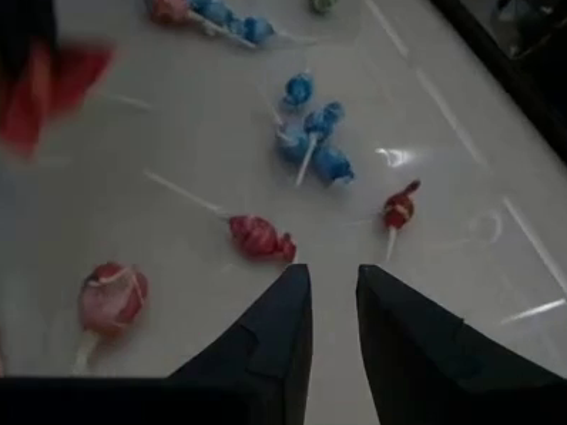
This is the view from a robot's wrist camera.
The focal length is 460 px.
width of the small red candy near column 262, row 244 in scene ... 2.0 cm
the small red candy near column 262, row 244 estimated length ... 3.2 cm
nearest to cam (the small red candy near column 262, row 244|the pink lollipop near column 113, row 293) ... the pink lollipop
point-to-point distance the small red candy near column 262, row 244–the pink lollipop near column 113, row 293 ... 8.0 cm
